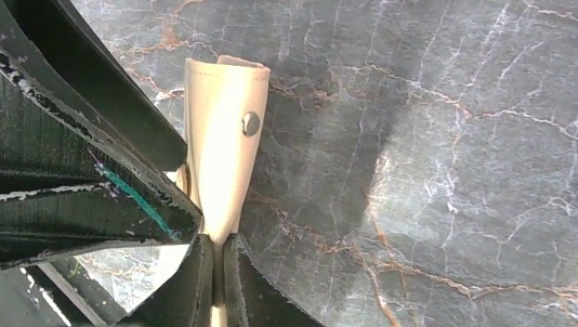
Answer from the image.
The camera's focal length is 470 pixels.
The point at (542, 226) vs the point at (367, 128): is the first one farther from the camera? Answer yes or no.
no
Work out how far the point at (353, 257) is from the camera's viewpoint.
17.6 centimetres
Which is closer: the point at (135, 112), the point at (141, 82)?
the point at (135, 112)
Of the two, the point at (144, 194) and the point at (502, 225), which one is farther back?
the point at (502, 225)
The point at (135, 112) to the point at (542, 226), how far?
13.5 centimetres
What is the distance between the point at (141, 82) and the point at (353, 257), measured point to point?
13.6 centimetres
